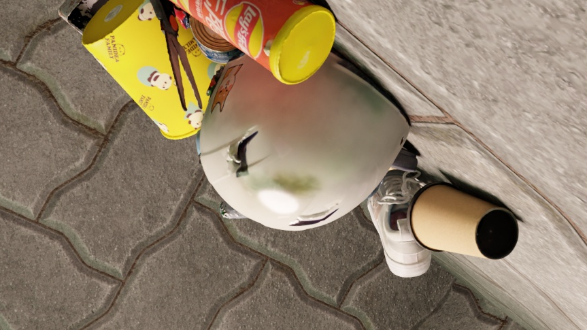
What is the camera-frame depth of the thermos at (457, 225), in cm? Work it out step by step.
Edge pixels: (409, 213), (518, 228)
Real size across the line of sight: about 13.7 cm
Size in pixels = sqrt((518 - 409)^2 + (228 - 213)^2) = 110 px
Focal length: about 620 px
Distance from the camera = focal length * real size / size in pixels = 620 * 13.7 / 110 = 77.2 cm
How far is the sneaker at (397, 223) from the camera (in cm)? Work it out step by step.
Edge pixels: (391, 169), (404, 277)
Real size across the line of sight: about 16.5 cm
Size in pixels = sqrt((404 - 391)^2 + (277 - 169)^2) = 109 px
Distance from the camera = focal length * real size / size in pixels = 620 * 16.5 / 109 = 93.9 cm
